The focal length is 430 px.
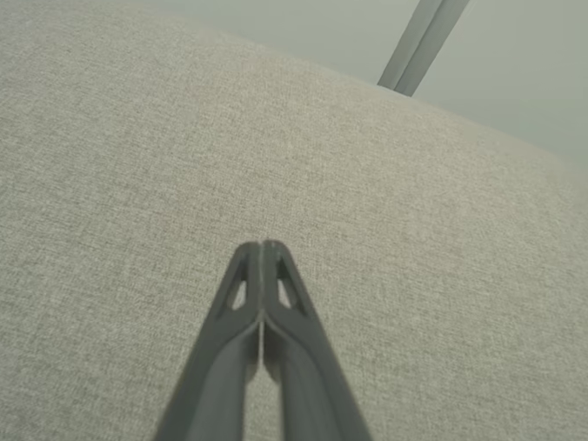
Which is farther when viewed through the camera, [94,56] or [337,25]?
[337,25]

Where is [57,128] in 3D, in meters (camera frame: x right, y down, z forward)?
(-0.126, -0.050, 0.213)

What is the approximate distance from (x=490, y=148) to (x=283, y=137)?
0.211 metres

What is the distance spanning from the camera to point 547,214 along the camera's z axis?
1.062 feet

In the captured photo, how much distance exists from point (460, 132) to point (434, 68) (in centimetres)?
40.7

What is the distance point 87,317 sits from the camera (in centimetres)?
14.9

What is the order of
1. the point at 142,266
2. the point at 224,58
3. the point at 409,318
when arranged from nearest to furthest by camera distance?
the point at 142,266 → the point at 409,318 → the point at 224,58

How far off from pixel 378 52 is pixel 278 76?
43.3cm

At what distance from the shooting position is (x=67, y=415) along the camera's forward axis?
0.417ft

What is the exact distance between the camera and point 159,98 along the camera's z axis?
0.263 meters

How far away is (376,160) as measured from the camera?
295 mm

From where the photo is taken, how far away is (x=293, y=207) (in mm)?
230

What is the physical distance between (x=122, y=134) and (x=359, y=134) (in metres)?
0.171

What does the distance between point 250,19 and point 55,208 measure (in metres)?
0.611

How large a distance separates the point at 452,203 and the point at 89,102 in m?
0.237

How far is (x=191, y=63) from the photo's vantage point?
0.314 m

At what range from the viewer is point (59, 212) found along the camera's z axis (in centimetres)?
17.6

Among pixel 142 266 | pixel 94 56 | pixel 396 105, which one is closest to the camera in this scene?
pixel 142 266

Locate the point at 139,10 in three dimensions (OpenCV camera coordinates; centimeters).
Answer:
(-14.2, -19.6, 37.6)

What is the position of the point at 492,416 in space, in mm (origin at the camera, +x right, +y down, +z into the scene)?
(84, 83, 185)

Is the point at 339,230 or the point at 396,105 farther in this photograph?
the point at 396,105

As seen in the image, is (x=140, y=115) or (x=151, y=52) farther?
(x=151, y=52)

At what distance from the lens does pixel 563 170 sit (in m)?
0.419
